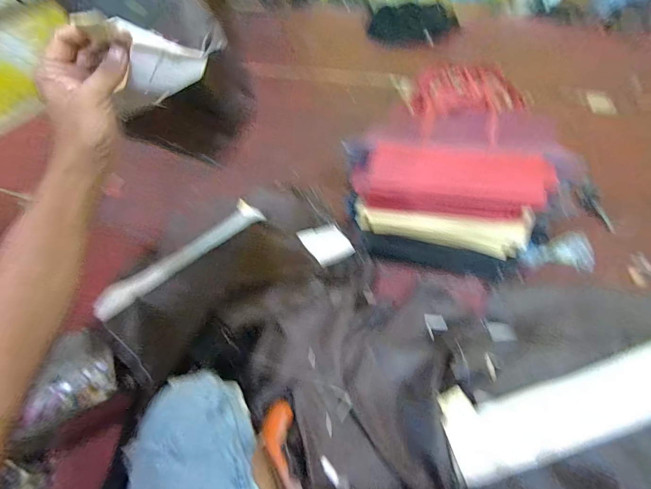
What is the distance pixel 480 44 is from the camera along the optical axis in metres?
1.59

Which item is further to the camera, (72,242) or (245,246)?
(245,246)

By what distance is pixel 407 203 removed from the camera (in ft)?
2.35

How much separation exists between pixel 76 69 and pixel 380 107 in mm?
1209

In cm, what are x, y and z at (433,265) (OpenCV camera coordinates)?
(25.9, 4.9, 79.7)

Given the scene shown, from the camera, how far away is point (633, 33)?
5.070ft

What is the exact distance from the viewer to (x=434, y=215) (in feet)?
2.33

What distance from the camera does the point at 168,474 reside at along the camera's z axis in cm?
37.9

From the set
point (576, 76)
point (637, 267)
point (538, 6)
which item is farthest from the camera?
point (538, 6)

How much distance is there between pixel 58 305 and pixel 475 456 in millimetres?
550

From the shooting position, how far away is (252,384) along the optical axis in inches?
22.82

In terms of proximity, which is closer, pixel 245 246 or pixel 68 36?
pixel 68 36

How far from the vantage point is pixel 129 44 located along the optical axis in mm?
311

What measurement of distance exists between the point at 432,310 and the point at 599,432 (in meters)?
0.31

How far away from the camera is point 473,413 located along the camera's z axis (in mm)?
502

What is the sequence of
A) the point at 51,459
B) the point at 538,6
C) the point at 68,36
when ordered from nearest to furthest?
the point at 68,36 < the point at 51,459 < the point at 538,6

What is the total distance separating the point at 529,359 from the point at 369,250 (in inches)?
16.19

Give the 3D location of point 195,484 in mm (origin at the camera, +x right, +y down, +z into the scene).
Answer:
(-142, 262, 364)

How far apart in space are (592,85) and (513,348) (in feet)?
4.24

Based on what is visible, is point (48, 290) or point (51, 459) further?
point (51, 459)

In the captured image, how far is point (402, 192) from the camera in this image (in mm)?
708

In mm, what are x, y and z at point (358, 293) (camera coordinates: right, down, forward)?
(72, 107, 732)

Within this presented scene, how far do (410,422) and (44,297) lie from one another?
1.667 ft
